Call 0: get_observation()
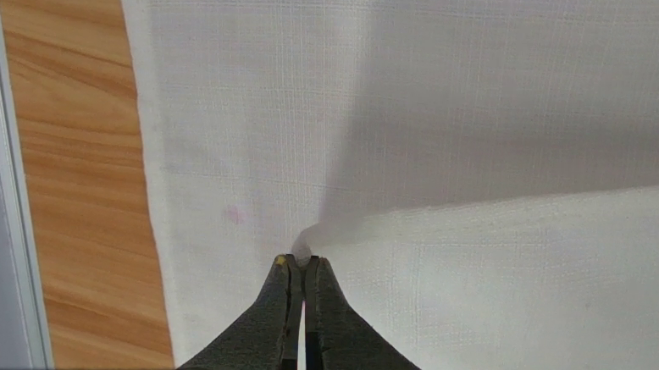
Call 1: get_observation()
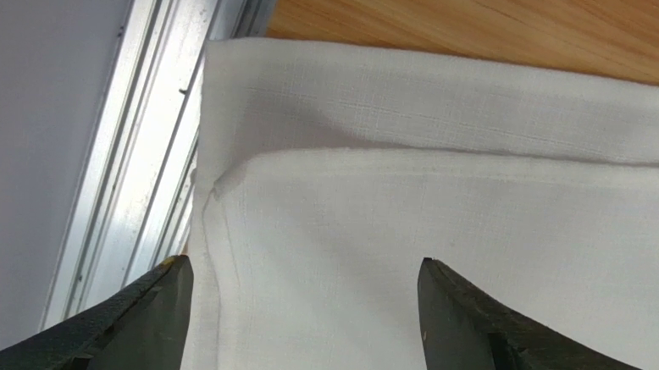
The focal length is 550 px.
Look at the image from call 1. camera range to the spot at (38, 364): 7 cm
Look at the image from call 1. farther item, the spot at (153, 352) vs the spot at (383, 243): The spot at (383, 243)
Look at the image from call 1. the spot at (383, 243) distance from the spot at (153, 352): 14 cm
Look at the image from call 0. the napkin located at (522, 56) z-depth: 18 cm
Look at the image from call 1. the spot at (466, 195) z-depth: 22 cm
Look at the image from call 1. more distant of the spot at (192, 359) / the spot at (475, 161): The spot at (192, 359)
